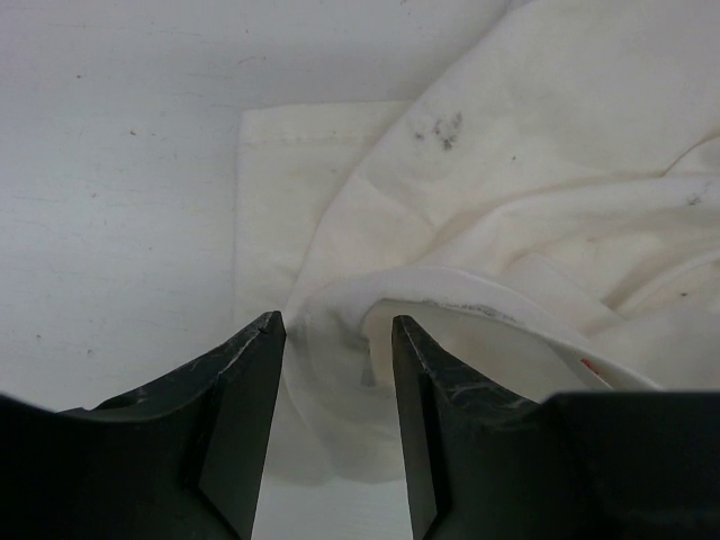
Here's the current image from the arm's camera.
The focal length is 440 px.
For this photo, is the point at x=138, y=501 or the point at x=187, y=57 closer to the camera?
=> the point at x=138, y=501
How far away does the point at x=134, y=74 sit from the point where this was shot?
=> 25.3 cm or so.
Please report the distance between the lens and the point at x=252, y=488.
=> 11.6 cm.
